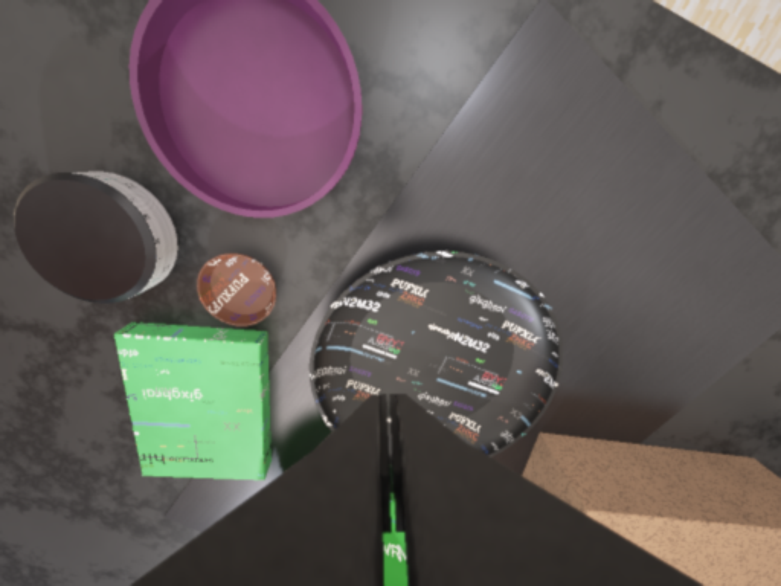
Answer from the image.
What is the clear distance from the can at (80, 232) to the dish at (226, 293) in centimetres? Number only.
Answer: 2.1
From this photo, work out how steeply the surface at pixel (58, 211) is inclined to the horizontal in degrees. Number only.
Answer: 0
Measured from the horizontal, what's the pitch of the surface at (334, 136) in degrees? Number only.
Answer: 0
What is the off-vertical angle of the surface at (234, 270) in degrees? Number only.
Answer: 90
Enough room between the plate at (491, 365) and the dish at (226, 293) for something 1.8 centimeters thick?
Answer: yes
